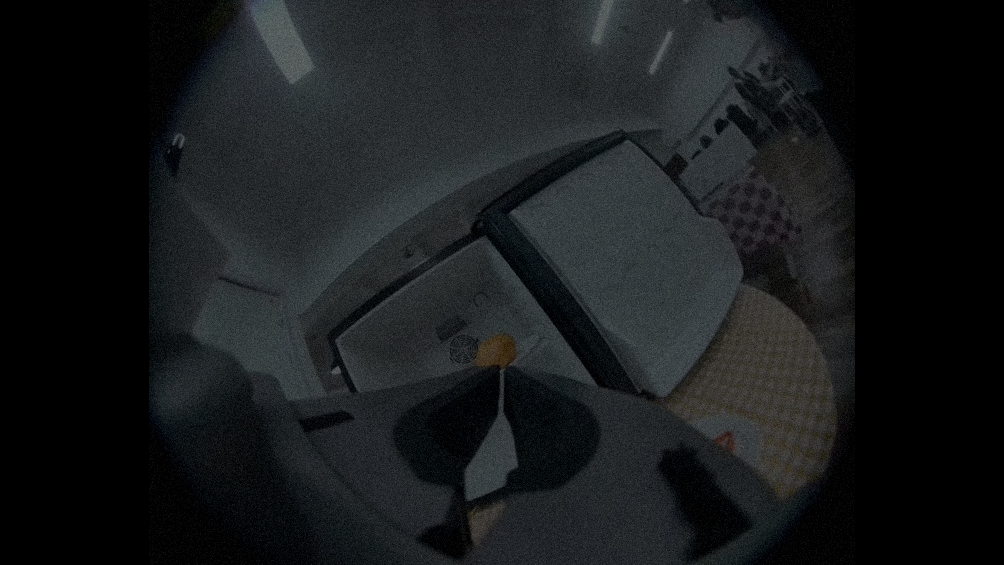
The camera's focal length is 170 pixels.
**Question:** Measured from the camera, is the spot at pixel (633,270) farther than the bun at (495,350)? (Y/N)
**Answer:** N.

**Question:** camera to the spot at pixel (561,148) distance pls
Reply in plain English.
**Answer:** The depth is 1.67 meters.

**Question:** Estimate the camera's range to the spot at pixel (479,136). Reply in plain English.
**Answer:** It's roughly 1.60 meters from the lens.

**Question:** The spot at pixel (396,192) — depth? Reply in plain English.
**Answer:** It's roughly 1.32 meters from the lens.

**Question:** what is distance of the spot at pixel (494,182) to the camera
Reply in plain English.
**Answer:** 1.54 meters, roughly.

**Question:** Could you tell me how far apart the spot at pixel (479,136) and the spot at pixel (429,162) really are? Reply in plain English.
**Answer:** I get 0.70 meters.

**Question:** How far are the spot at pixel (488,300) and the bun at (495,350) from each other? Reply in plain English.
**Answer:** ~0.20 meters

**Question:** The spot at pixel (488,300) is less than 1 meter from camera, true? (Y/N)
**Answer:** Y.

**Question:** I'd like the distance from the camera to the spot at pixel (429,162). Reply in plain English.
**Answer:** 1.44 meters or so.

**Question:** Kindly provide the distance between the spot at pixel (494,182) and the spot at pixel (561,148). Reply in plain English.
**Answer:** It comes to 1.03 meters.

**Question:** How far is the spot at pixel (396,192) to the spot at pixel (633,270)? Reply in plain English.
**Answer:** 1.85 meters

